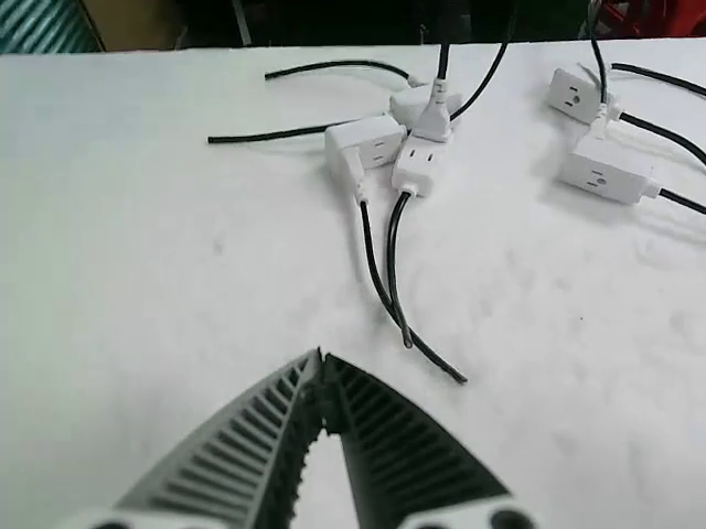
The estimated depth of the spot at pixel (235, 182) from the camera is 0.37m.
The estimated depth of the spot at pixel (493, 292) from the camera is 0.30m.
The estimated depth of the spot at pixel (384, 333) from the camera is 0.29m.
The estimated depth of the spot at pixel (652, 254) from the camera is 0.31m.
The estimated depth of the spot at pixel (17, 503) from the camera is 0.25m.
